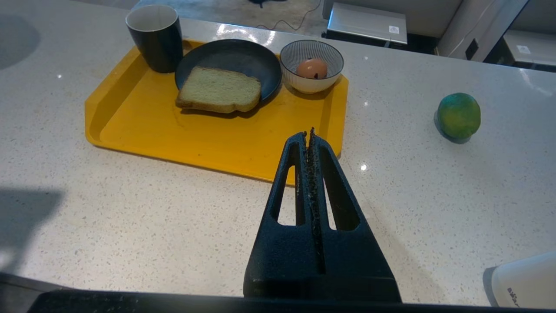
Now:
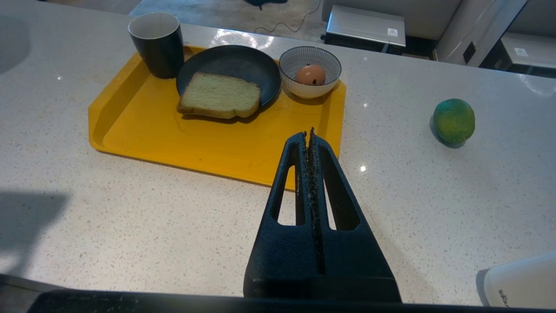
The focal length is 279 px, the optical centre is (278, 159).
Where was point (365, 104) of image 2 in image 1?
[367, 99]
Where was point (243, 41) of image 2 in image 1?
[243, 35]
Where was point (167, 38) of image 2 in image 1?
[166, 31]
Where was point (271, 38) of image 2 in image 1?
[272, 33]
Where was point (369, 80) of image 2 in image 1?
[372, 75]
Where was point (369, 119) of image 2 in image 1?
[372, 114]
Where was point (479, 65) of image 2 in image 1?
[482, 61]
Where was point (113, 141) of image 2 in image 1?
[110, 135]
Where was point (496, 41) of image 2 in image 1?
[499, 39]
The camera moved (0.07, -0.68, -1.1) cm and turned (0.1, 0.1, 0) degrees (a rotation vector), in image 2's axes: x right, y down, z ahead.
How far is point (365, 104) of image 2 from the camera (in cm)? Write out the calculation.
Match in image 1: (367, 99)
Lens distortion: small
Without the rotation = (367, 99) rotated by (-0.1, -0.1, 0) degrees = (366, 100)
Disparity in y = 100 - 104 = -4 px, too small to triangulate
Depth by eye ≈ 54.0 cm
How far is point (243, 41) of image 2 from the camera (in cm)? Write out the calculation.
Match in image 1: (243, 35)
Lens distortion: small
Without the rotation = (243, 35) rotated by (-0.1, -0.1, 0) degrees = (243, 36)
Disparity in y = 36 - 41 = -5 px, too small to triangulate
Depth by eye ≈ 64.1 cm
